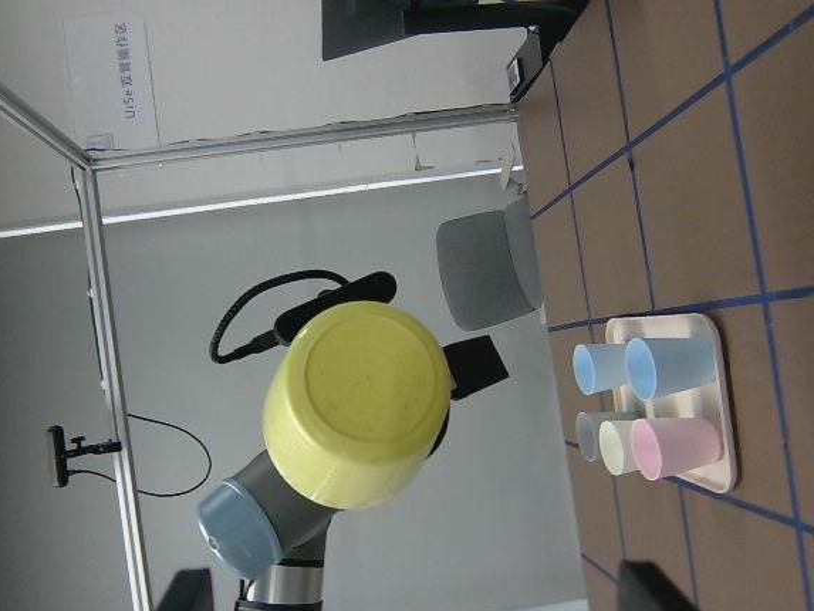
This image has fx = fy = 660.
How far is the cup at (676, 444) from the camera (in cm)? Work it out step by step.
Actual size ≈ 6.6 cm
Opposite edges: (674, 418), (679, 473)
Size in the image = √((679 − 674)² + (473 − 418)²) = 55 px
Distance from the camera = focal length × actual size ÷ size in the image = 660 × 6.6 ÷ 55 = 79.2 cm
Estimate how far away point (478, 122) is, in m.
1.425
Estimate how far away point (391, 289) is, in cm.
44.4
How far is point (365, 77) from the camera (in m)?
2.663
